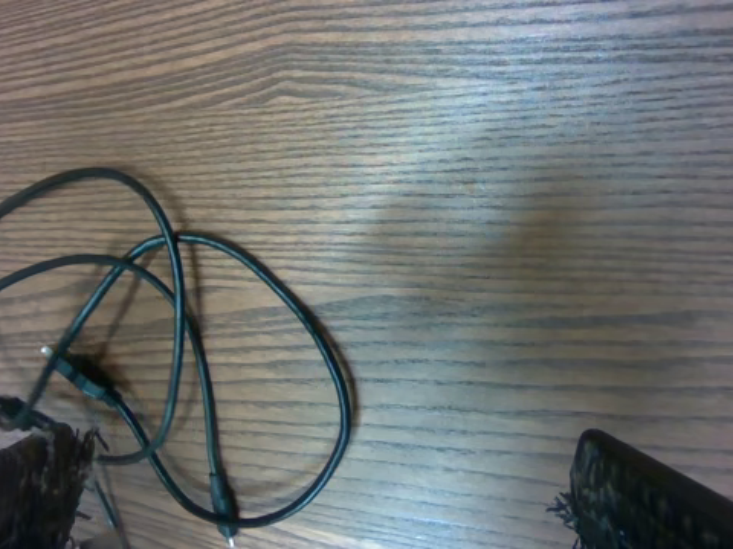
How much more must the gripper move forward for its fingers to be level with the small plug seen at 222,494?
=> about 108 mm
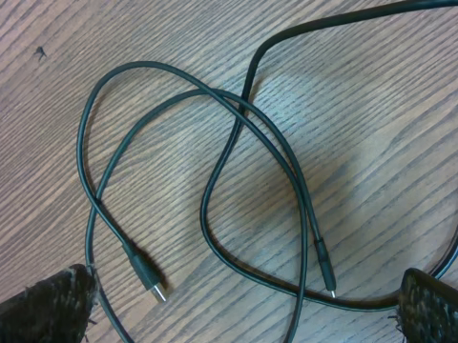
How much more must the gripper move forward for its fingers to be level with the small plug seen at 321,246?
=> about 93 mm
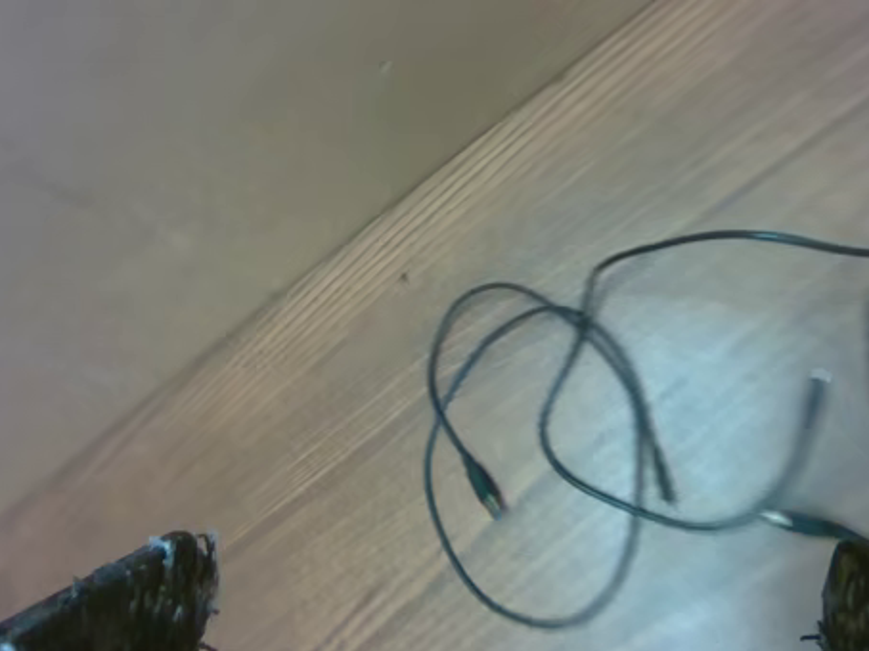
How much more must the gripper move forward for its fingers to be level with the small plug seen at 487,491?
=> about 277 mm
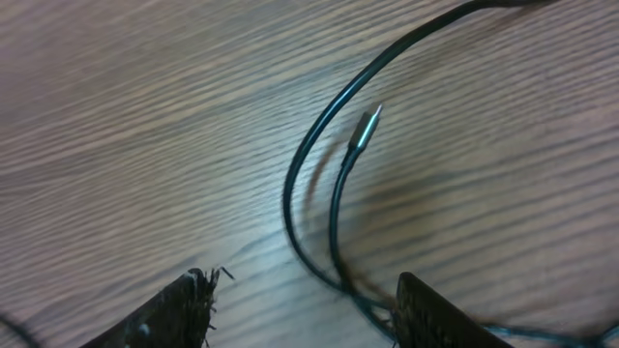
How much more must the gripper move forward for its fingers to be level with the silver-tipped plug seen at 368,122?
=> about 112 mm
